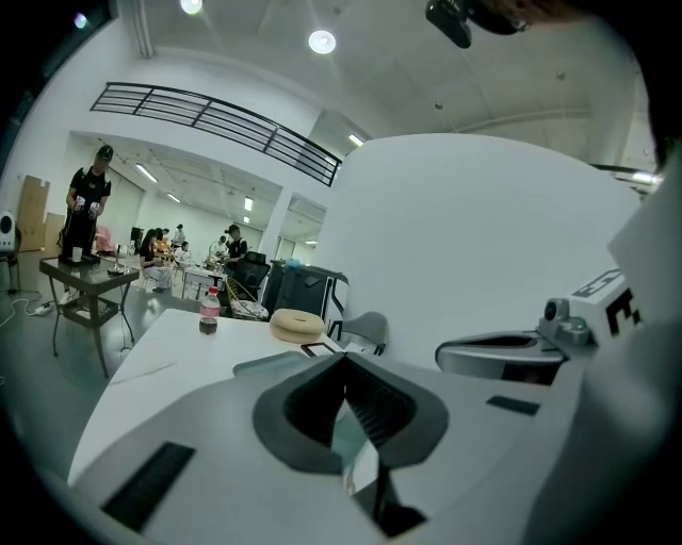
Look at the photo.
the spot at pixel column 422, row 232 distance from lens - 1.3 m.
the spot at pixel column 351, row 166 camera range - 2.8 m.
camera depth of the spot at pixel column 239, row 320 - 0.6 m.
measured depth of the spot at pixel column 311, row 228 - 4.8 m.
